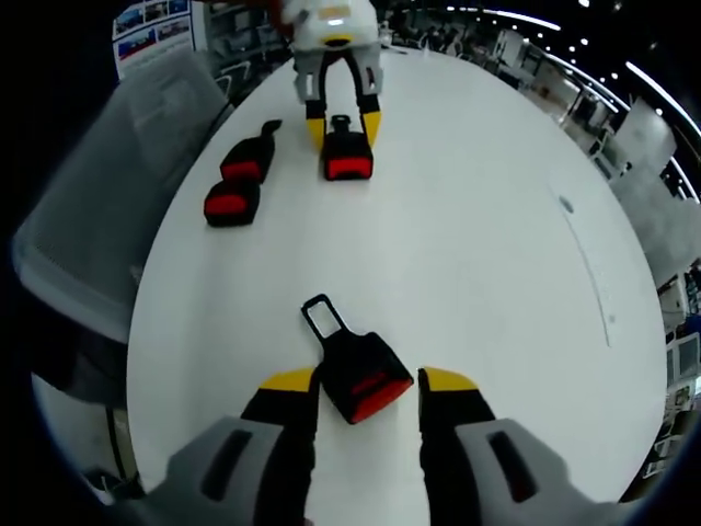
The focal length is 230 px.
distance camera to the surface at (x=540, y=347): 6 inches
distance camera to the surface at (x=253, y=275): 7 inches
distance the surface at (x=414, y=349) to the surface at (x=276, y=223): 6 inches
nearer of the surface at (x=527, y=317) and the surface at (x=493, y=190): The surface at (x=527, y=317)
distance camera to the surface at (x=414, y=349): 6 inches
the surface at (x=358, y=464) z-depth: 5 inches
depth of the surface at (x=276, y=223): 8 inches
the surface at (x=493, y=190) to the surface at (x=358, y=464) dist: 13 inches
